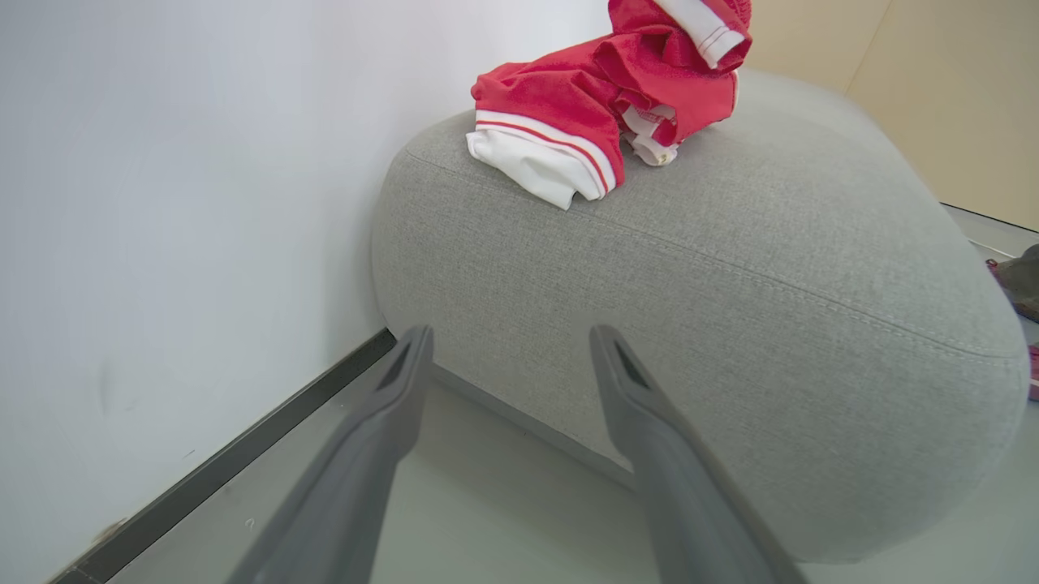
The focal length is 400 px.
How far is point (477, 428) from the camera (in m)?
0.514
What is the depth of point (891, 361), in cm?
23.4
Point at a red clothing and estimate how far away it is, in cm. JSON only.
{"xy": [584, 105], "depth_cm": 29.0}
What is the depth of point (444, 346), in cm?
40.8
